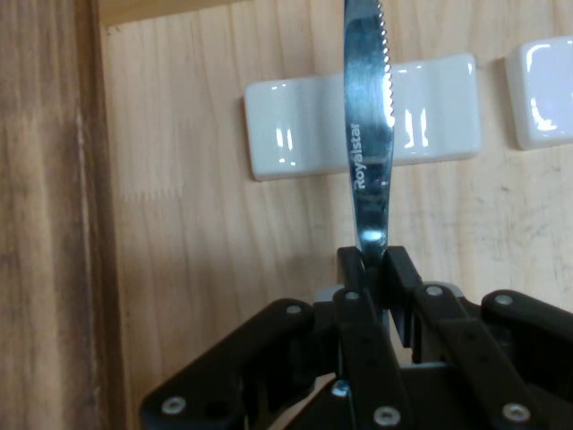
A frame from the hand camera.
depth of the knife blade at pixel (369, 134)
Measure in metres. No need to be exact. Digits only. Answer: 0.18
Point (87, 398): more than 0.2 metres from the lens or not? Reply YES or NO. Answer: NO
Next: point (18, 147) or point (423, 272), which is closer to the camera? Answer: point (18, 147)
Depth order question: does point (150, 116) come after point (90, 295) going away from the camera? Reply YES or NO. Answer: YES
